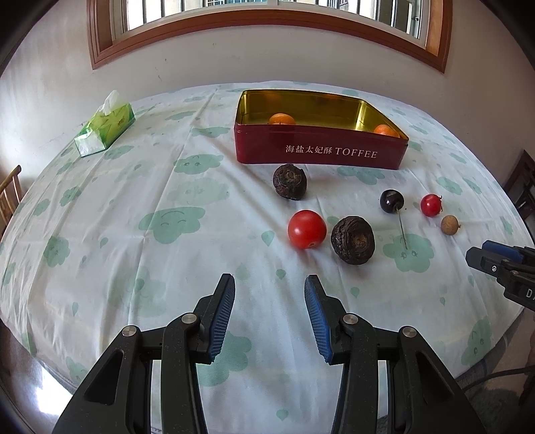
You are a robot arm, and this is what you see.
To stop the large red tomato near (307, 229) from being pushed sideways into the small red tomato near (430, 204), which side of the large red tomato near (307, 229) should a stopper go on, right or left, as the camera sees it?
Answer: right
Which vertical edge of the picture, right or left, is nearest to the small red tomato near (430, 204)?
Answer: right
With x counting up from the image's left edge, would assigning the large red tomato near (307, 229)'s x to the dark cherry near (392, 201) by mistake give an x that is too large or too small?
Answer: too small
